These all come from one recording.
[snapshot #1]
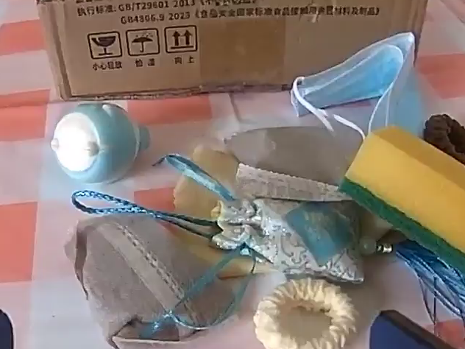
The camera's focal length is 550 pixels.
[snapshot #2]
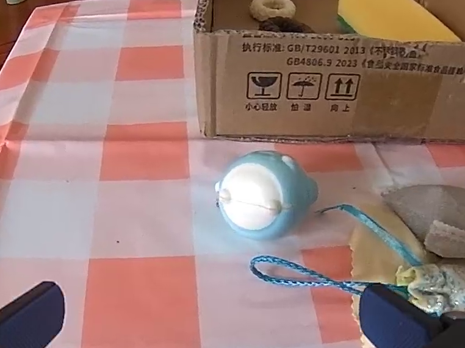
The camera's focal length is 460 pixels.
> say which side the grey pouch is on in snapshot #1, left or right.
left
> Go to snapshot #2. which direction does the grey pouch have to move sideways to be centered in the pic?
left
